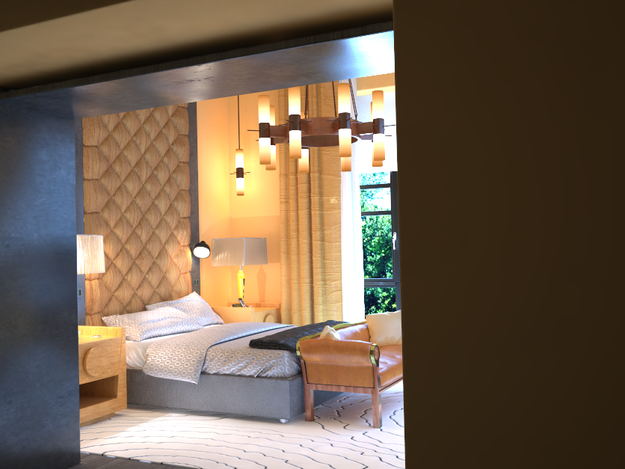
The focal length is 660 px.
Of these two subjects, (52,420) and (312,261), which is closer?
(52,420)

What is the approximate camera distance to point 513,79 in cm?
185

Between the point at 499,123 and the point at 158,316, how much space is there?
15.6 feet

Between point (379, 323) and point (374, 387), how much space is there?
1.29 meters

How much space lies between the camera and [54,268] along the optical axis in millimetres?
3907

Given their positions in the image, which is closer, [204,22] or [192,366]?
[204,22]

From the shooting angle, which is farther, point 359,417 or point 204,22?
point 359,417

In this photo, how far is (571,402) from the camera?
5.82ft

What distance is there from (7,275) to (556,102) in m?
3.01

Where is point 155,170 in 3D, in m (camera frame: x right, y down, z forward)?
(-1.57, -0.63, 6.59)

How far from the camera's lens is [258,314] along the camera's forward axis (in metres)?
7.09

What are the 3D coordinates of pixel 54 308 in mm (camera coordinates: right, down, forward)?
(-1519, 437, 3899)

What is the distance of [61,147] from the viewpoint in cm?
399

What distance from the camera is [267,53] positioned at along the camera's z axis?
2843mm

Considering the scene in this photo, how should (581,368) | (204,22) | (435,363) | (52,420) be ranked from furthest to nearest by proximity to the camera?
1. (52,420)
2. (204,22)
3. (435,363)
4. (581,368)

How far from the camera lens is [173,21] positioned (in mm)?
2680

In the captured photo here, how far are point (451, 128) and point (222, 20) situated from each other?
1216mm

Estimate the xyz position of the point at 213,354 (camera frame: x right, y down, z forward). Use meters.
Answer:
(-0.76, 0.92, 5.10)

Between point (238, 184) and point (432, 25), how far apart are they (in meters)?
5.77

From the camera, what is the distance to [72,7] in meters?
2.58

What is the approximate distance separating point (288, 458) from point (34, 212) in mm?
2085

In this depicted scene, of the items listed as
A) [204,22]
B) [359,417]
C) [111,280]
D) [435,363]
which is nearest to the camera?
[435,363]

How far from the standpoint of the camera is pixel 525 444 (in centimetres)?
182
